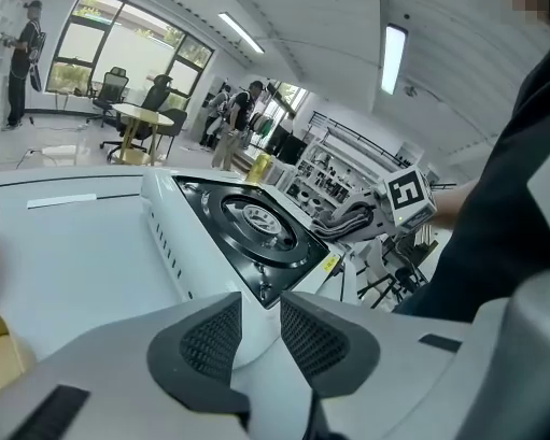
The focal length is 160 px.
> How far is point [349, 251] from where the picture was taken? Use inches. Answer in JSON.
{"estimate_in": 135.7}
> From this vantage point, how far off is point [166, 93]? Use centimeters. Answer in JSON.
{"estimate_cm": 150.1}
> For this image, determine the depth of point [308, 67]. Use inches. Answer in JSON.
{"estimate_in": 116.6}
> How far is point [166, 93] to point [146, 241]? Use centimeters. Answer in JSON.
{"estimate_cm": 244.1}
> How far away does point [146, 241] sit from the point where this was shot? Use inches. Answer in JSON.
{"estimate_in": 8.0}
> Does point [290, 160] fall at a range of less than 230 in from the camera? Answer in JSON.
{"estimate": true}
